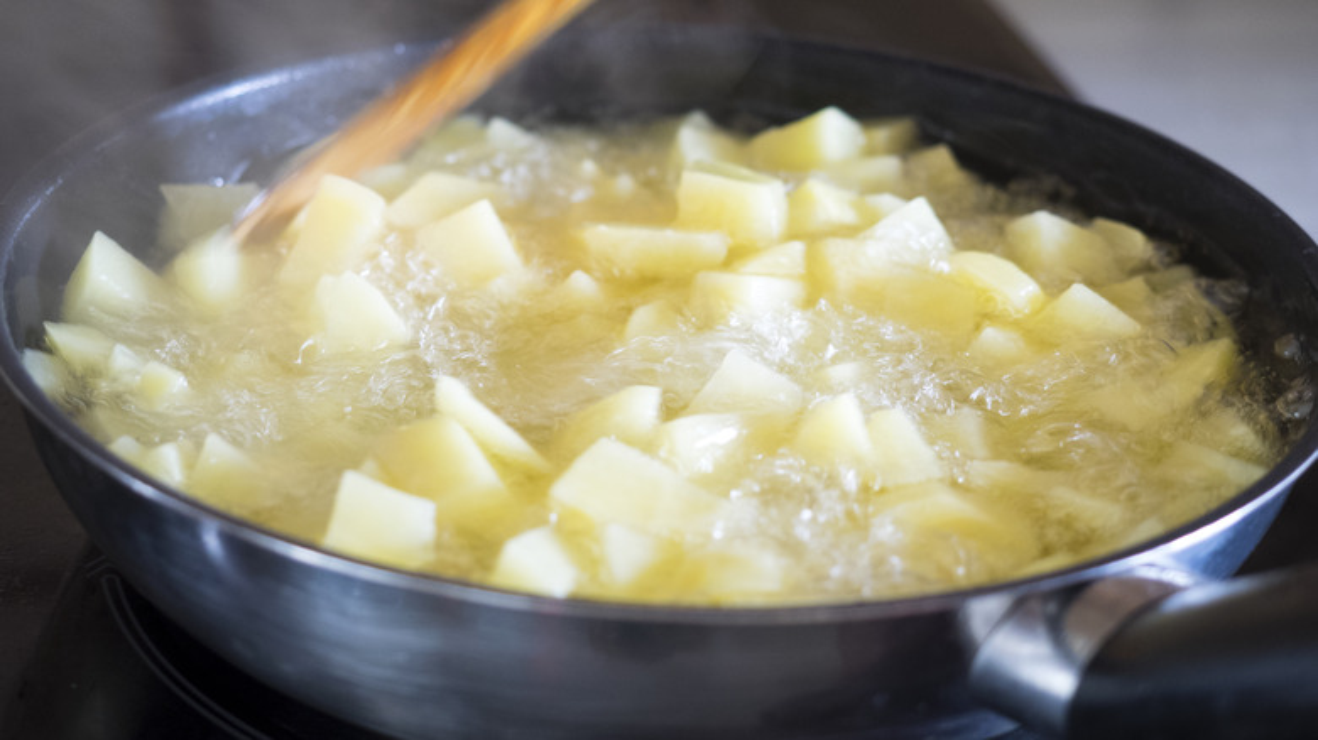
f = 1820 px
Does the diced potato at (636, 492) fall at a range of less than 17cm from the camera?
nope
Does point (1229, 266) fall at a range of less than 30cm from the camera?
nope
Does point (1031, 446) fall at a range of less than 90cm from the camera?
yep
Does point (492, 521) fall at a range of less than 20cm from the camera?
nope
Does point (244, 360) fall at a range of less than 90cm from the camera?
yep
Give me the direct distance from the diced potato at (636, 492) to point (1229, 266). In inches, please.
I'd say 7.6in.
